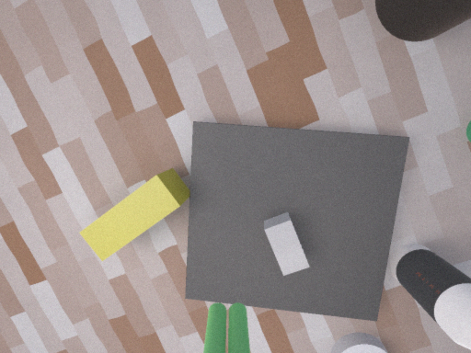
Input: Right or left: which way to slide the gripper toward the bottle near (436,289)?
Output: right
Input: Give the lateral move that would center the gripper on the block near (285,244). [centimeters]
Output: 5.6 cm to the right
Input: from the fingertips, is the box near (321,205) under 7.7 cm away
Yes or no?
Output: no
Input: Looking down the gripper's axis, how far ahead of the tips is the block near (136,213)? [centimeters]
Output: 12.2 cm
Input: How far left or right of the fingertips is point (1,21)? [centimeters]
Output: 25.3 cm to the left
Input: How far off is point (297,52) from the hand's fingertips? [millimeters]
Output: 252 mm
